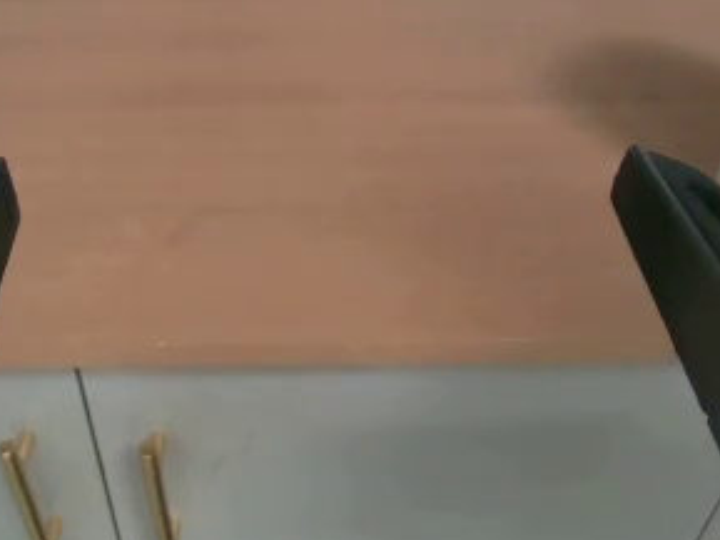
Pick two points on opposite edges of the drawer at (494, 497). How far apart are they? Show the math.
Actual size ≈ 40.0 cm
Endpoints: (114, 503), (717, 495)
Size in the image = √((717 − 114)² + (503 − 495)²) = 603 px
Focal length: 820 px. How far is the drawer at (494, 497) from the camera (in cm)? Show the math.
Distance = focal length × actual size / size in the image = 820 × 40.0 / 603 = 54.4 cm
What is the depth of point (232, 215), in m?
0.517
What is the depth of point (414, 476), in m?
0.515
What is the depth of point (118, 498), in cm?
54.0
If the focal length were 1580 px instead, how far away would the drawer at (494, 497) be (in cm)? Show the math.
Distance = focal length × actual size / size in the image = 1580 × 40.0 / 603 = 104.8 cm
